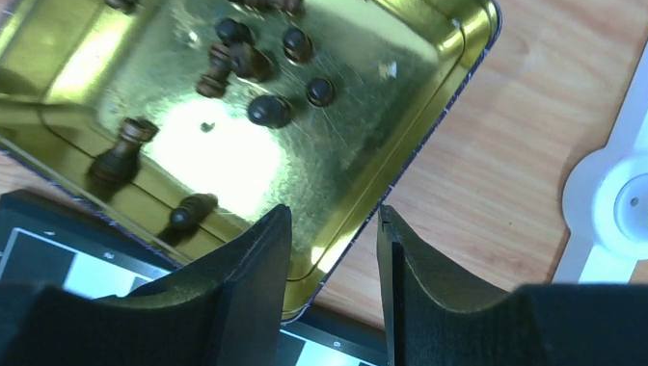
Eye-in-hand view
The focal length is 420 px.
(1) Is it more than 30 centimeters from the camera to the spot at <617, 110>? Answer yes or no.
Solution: No
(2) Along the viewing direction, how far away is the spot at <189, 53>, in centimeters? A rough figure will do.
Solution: 22 centimeters
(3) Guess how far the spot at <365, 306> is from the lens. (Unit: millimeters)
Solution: 241 millimeters
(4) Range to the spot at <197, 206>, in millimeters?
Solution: 219 millimeters
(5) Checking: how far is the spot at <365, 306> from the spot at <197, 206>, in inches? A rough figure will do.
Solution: 4 inches
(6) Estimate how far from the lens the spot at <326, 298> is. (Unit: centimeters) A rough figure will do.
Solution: 24 centimeters
